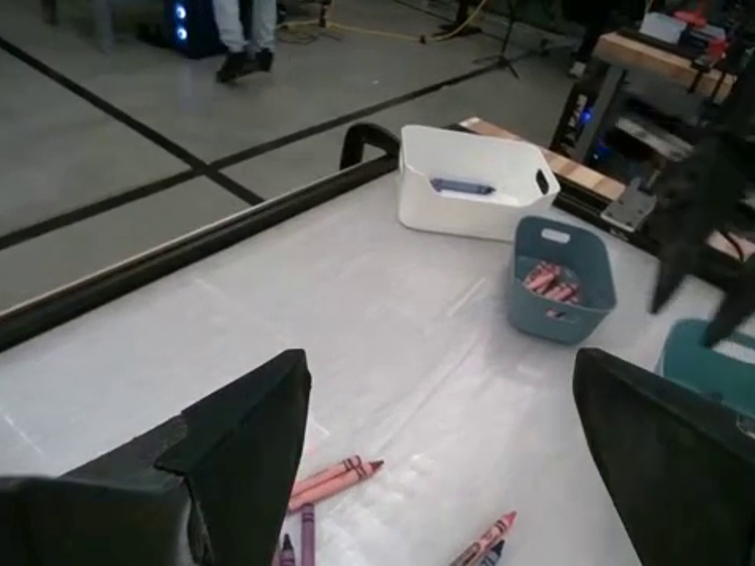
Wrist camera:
Sweeping your gaze from the left side of the picture, which of the red crayon near [490, 536] or the pink crayon near [352, 462] would you notice later?
A) the red crayon B) the pink crayon
-> A) the red crayon
If this photo were rotated 90 degrees counterclockwise, would the pink crayon near [352, 462] end up below or above the red crayon near [490, 536]?
A) below B) above
-> A) below
